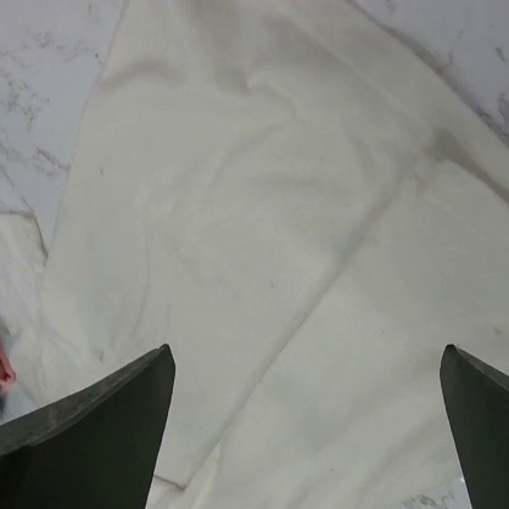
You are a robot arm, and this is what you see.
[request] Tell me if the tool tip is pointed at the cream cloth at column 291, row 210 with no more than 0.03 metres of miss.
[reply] no
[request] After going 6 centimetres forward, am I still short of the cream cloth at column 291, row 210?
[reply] yes
